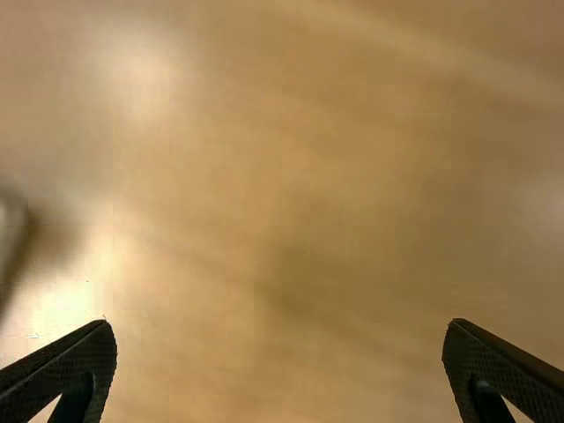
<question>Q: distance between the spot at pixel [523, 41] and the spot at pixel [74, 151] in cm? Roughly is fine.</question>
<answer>about 27cm</answer>
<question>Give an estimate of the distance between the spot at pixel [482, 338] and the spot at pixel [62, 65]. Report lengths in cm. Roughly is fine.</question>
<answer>about 22cm</answer>
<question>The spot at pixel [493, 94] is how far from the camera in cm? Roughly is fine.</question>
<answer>about 20cm</answer>
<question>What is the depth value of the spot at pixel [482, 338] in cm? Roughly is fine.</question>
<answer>about 8cm</answer>
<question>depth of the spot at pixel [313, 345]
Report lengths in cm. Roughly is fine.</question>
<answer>about 19cm</answer>
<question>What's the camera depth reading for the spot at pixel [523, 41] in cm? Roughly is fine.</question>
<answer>about 21cm</answer>
